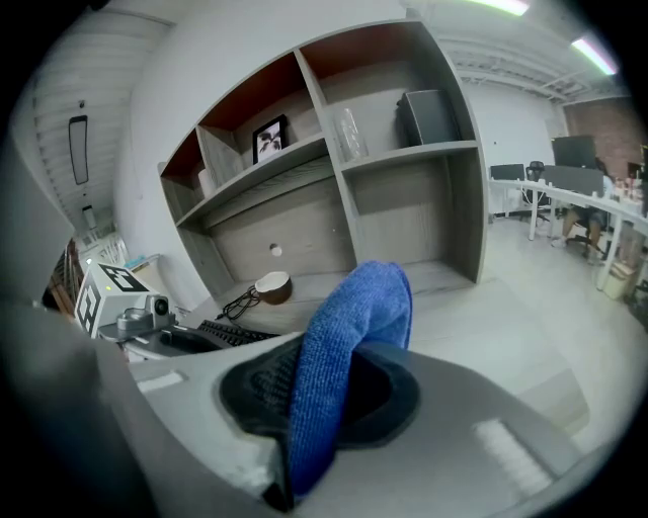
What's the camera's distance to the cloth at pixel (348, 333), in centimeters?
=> 7.4
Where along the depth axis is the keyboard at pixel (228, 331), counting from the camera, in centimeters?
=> 30.7
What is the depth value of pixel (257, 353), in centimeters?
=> 6.9
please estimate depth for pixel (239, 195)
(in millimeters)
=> 440
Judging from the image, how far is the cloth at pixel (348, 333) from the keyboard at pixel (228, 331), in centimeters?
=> 36.1
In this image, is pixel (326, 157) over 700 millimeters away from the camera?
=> no
